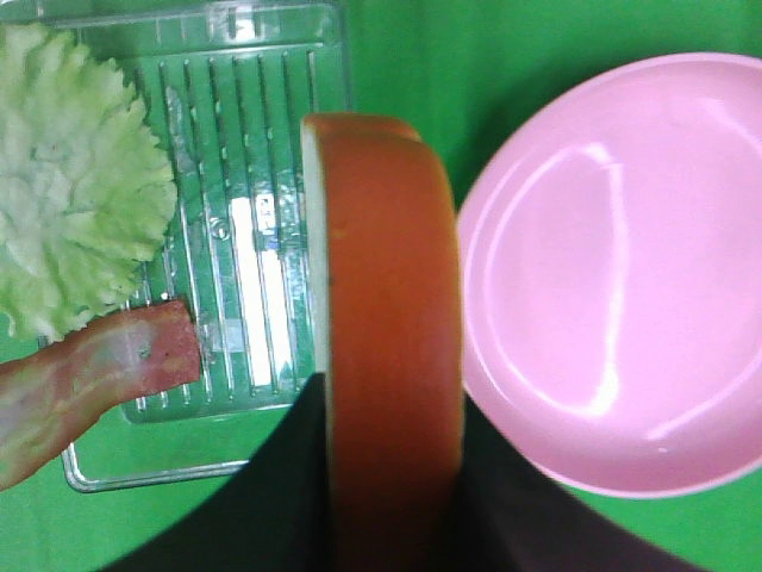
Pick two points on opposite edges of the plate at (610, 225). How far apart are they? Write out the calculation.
Real span ≈ 19.6 cm
Edges: (610, 72), (610, 493)
Span in pixels = 493 - 72 = 421 px
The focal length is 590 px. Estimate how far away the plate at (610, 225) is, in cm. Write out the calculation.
Depth = focal length * real span / span in pixels = 590 * 19.6 / 421 = 27.5 cm
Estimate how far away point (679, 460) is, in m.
0.300
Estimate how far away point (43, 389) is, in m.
0.230
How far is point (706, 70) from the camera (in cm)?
25.2
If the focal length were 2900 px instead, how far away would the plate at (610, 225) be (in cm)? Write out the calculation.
Depth = focal length * real span / span in pixels = 2900 * 19.6 / 421 = 135.0 cm
